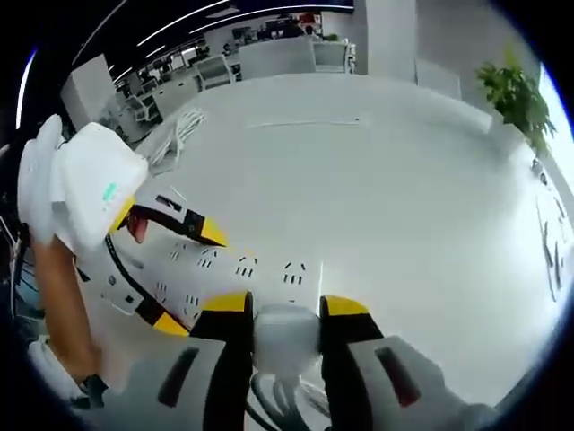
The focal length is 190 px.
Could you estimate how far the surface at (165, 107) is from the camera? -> Approx. 204.4 centimetres.
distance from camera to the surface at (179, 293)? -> Approx. 16.3 centimetres.
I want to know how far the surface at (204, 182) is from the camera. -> Approx. 29.5 centimetres.
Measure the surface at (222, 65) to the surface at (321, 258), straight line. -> Approx. 259.1 centimetres.
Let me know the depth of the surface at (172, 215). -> Approx. 16.5 centimetres.
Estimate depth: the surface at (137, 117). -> Approx. 210.4 centimetres.
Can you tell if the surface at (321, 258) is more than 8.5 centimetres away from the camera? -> Yes.
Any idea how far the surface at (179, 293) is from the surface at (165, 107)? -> Approx. 304.9 centimetres.
